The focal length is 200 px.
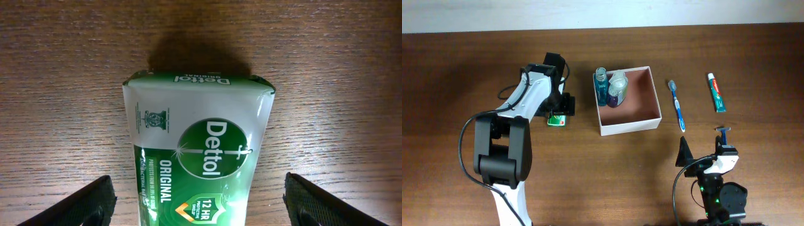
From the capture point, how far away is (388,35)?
88mm

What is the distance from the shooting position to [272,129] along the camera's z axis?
10.8 cm

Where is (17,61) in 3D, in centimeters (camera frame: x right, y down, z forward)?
(-8.6, -2.4, 9.4)

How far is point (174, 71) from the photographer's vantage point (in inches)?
3.71

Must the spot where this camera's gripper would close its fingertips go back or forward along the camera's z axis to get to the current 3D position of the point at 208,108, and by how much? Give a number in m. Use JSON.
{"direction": "back", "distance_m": 0.022}

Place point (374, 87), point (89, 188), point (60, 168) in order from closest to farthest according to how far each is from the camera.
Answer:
point (89, 188)
point (374, 87)
point (60, 168)

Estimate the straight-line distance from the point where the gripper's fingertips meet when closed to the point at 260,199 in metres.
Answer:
0.056

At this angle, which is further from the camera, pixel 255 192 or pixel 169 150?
pixel 255 192

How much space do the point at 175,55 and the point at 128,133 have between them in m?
0.049

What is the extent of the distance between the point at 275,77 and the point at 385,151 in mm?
80

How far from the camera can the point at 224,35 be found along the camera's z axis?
0.088 metres

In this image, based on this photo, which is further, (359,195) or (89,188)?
(359,195)

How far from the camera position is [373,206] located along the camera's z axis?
0.433 feet

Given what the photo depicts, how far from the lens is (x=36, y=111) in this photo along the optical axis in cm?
10.5

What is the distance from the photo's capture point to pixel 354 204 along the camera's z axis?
0.432 ft

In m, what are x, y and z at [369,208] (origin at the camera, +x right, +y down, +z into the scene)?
(0.111, 0.063, 0.133)

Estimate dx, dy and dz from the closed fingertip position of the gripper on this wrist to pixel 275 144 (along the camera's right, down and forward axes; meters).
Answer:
(0.041, -0.017, 0.017)

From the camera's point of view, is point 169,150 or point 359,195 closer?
point 169,150

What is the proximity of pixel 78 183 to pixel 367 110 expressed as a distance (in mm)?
168

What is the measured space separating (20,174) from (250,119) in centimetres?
14.1

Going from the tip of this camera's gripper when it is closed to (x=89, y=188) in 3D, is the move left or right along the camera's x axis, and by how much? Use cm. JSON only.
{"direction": "left", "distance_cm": 4.2}

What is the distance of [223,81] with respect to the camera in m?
0.076

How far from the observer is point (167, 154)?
7.9 cm

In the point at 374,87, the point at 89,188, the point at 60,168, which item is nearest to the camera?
the point at 89,188

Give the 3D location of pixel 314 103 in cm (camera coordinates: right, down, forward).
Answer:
(5.6, -0.5, 10.2)

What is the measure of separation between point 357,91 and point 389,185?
0.238 feet
